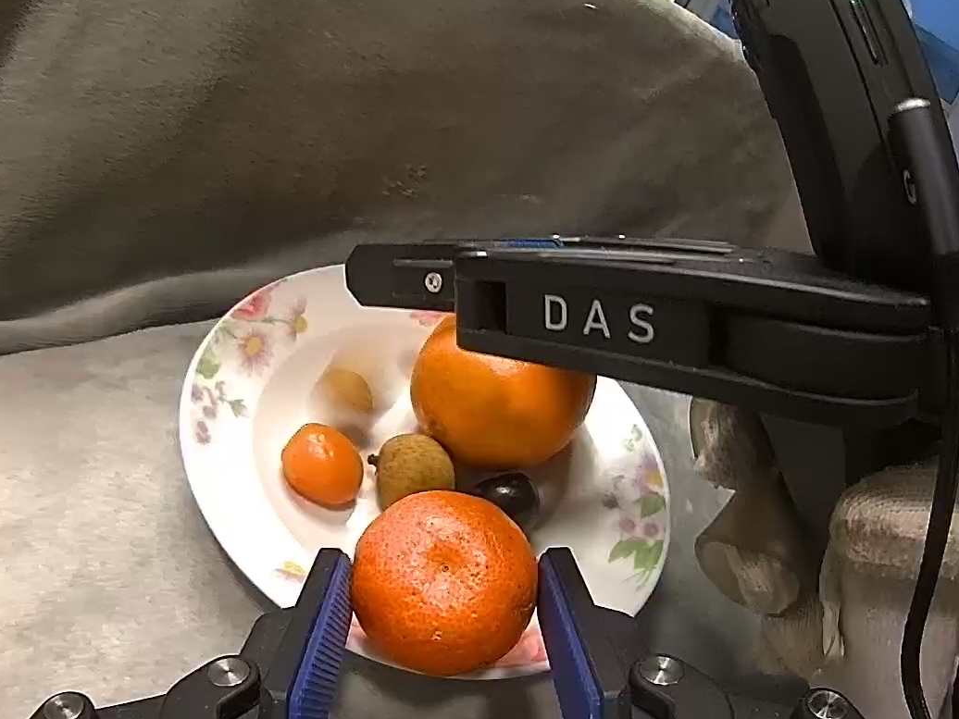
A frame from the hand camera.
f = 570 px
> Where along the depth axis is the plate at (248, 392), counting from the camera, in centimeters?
18.7 cm.
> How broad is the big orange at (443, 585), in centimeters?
3.8 cm.
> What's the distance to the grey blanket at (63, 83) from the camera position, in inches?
5.2 in.
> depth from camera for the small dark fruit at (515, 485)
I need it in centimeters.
19.1 cm.
